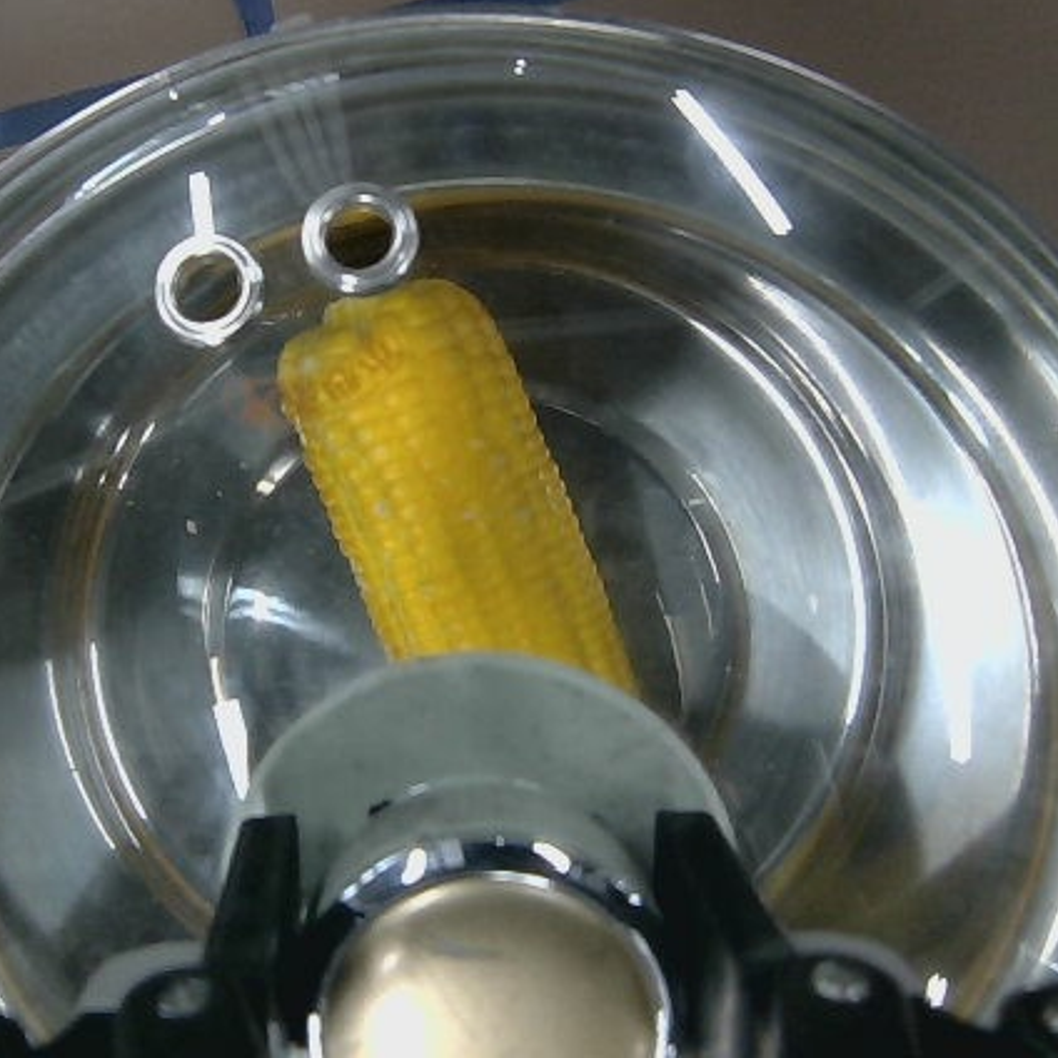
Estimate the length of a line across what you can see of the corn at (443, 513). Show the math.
True size ≈ 4.7 cm
Endpoints: (348, 553), (556, 468)
Size in the image = √((556 - 348)² + (553 - 468)²) = 225 px
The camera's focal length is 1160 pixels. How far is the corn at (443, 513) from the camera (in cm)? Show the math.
Depth = focal length × true size / size in the image = 1160 × 4.7 / 225 = 24.2 cm
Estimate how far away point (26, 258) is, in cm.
19.4
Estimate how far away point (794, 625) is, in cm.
27.1
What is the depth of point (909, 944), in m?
0.226
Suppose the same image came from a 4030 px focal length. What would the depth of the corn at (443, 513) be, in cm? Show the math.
Depth = focal length × true size / size in the image = 4030 × 4.7 / 225 = 84.2 cm
